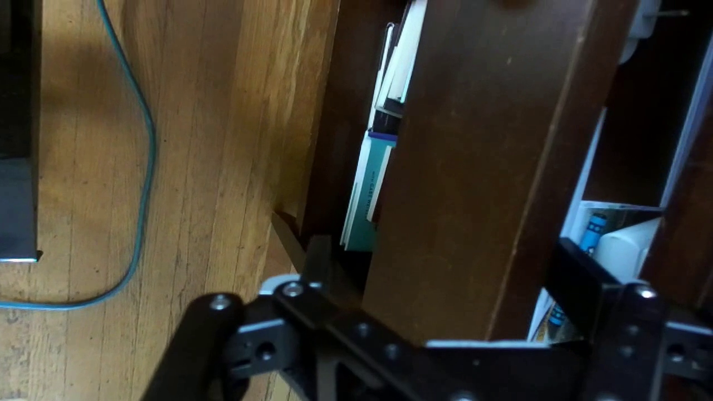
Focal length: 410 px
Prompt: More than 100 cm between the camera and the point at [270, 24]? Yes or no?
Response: no

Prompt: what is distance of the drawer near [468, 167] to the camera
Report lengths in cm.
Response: About 16.5 cm from the camera.

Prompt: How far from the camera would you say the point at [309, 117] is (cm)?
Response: Depth: 74.4 cm.

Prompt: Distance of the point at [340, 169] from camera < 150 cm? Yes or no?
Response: yes

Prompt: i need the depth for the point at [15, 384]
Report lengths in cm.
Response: Depth: 69.7 cm.

